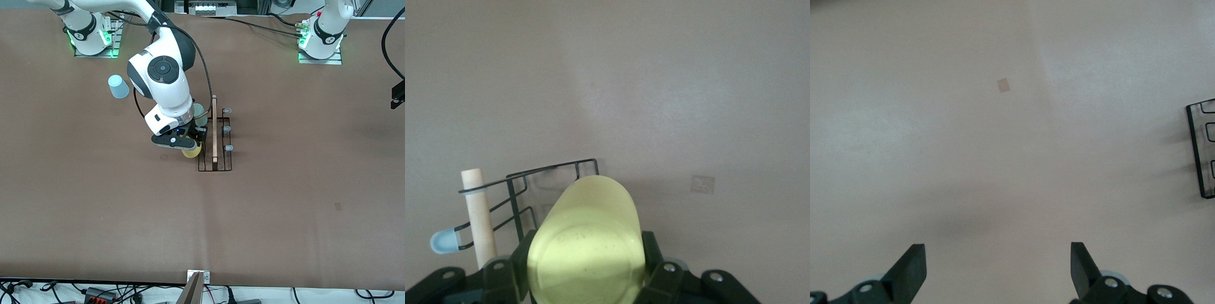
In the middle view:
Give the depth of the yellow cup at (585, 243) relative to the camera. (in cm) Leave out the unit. 11.3
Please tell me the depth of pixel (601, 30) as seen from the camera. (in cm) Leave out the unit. 33.2
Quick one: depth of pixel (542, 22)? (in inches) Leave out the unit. 13.4
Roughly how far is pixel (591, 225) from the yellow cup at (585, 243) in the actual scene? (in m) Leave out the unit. 0.008
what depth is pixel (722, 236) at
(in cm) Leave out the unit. 32.3
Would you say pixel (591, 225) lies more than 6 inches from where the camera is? no
